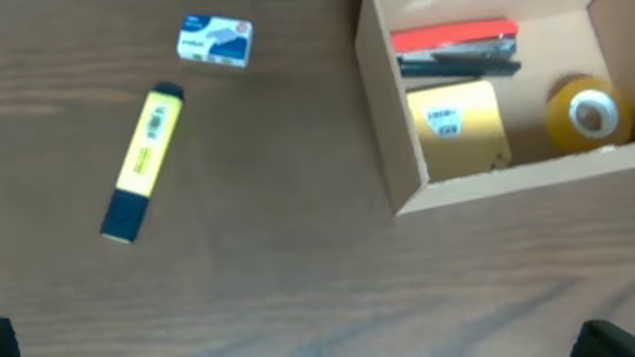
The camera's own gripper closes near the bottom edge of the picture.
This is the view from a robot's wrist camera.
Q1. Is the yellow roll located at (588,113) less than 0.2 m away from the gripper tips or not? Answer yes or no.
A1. No

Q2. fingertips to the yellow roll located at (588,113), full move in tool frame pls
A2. 0.215 m right; 0.098 m down; 0.321 m forward

